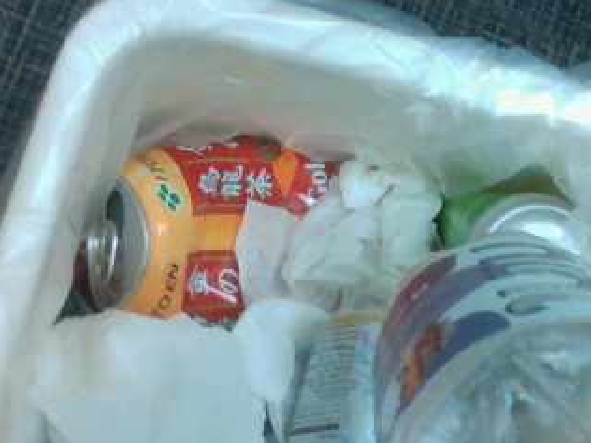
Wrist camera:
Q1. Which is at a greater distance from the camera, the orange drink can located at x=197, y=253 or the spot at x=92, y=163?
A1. orange drink can located at x=197, y=253

